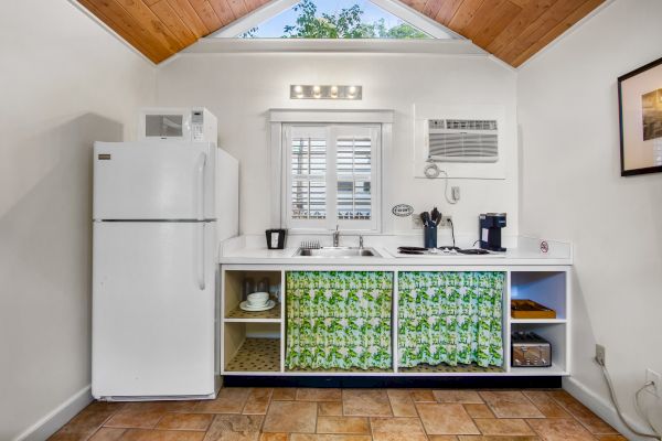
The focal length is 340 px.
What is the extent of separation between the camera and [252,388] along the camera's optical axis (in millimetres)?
2297

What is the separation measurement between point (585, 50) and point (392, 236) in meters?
1.75

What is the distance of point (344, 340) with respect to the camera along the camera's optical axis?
2.27 meters

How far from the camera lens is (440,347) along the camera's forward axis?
228 cm

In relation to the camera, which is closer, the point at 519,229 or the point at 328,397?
the point at 328,397

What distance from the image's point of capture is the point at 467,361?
7.51ft

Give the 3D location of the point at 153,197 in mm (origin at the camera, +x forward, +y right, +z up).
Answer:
(2020, -1037, 132)

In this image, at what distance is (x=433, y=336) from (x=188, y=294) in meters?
1.57

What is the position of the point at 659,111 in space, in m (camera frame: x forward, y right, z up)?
(1.63, 1.55, 0.51)

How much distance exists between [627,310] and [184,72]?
3451 mm

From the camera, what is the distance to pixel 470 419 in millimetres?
1975

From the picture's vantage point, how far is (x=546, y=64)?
2.48 meters

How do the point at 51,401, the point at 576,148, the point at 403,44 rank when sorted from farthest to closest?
the point at 403,44 → the point at 576,148 → the point at 51,401

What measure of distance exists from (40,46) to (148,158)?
0.72 m

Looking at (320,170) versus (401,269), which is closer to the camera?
(401,269)

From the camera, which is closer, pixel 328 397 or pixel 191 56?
pixel 328 397

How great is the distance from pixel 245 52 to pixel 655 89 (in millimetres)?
2708

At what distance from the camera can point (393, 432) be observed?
1.85 meters

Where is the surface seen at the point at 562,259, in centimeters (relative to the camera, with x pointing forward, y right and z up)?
(224, 150, -25)

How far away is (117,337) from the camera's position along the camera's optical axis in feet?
6.65

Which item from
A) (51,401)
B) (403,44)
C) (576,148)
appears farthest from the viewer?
(403,44)

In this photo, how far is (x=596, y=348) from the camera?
2.04 metres

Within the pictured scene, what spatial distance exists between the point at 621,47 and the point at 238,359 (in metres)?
2.97
